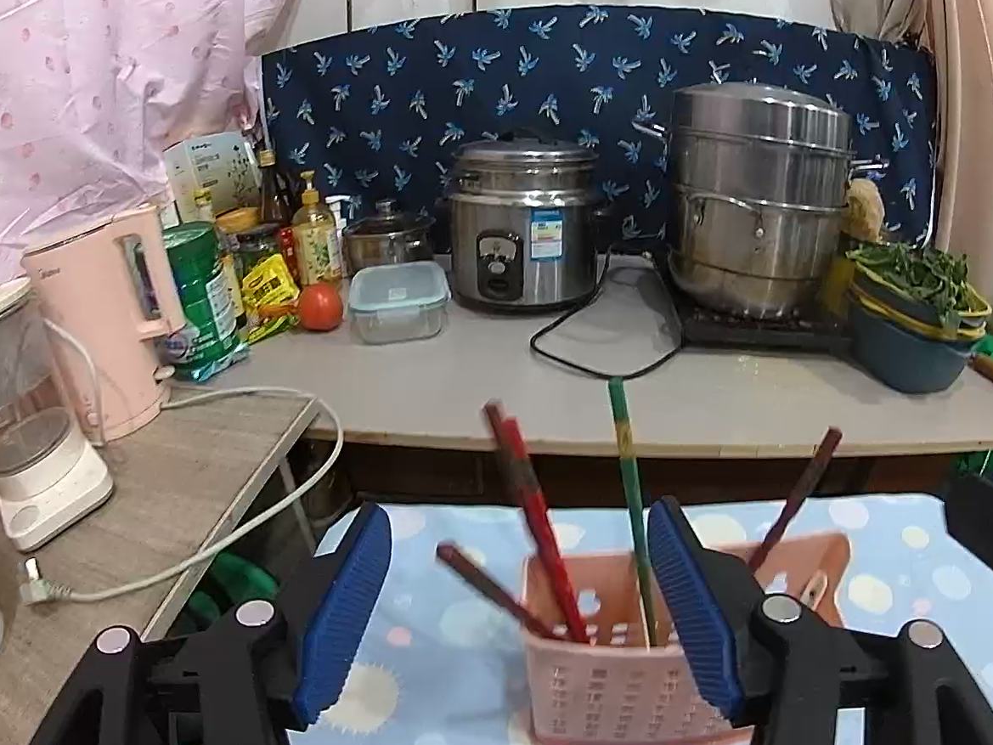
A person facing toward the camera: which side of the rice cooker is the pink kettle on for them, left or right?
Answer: right
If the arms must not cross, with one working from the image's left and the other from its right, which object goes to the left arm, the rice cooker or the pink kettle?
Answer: the pink kettle
